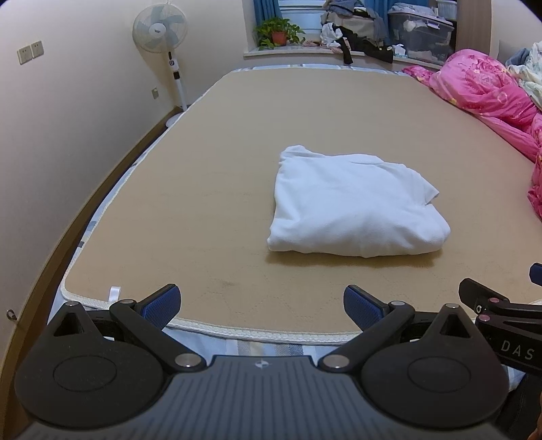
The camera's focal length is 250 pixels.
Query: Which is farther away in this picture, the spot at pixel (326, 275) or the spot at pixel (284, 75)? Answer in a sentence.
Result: Checking the spot at pixel (326, 275) against the spot at pixel (284, 75), the farther from the camera turns out to be the spot at pixel (284, 75).
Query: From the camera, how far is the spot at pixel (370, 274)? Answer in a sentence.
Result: By my estimate, the spot at pixel (370, 274) is 13.2 inches from the camera.
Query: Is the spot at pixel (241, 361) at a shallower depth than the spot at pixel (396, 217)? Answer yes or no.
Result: yes
